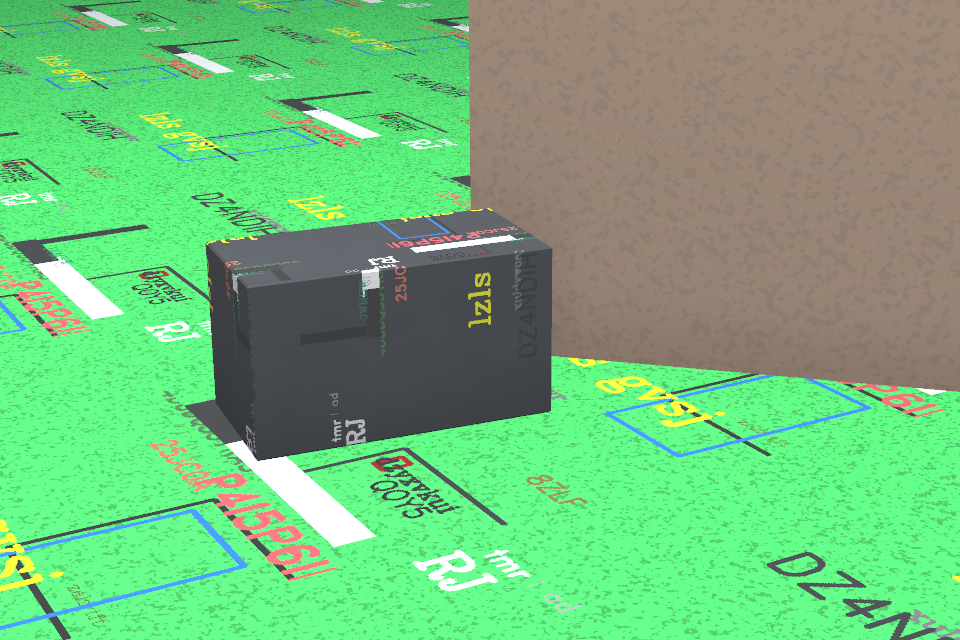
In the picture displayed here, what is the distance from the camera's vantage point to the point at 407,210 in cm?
99.0

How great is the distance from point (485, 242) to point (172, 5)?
115.5cm

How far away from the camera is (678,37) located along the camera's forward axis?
0.696 metres

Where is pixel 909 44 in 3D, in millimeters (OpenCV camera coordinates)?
(172, -110, 672)

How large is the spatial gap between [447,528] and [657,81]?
0.223 m

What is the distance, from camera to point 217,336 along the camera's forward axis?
26.95 inches

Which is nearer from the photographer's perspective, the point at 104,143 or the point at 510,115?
the point at 510,115

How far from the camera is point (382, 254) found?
0.663 metres

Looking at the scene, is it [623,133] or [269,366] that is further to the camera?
[623,133]

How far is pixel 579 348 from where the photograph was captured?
29.63 inches

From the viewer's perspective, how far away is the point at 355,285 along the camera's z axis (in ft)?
2.109

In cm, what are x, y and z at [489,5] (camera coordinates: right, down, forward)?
(0.4, -13.4, 71.3)

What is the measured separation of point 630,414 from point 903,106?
0.167 metres

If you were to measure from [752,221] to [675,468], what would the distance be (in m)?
0.129

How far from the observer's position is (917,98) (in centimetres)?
67.8

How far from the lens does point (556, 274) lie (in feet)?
2.441

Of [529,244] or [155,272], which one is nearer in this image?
[529,244]
